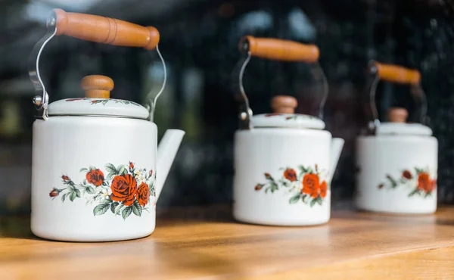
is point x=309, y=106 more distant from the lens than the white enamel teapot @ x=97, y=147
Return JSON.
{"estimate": true}

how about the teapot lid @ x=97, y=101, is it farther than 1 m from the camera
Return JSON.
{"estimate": false}

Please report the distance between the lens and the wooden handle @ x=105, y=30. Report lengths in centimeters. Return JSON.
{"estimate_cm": 80.1}

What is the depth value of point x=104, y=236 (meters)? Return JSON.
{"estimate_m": 0.738}

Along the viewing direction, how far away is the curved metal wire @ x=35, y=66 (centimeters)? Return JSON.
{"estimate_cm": 77.9}

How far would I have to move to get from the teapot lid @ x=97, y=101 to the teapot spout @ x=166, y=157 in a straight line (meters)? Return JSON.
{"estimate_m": 0.118}

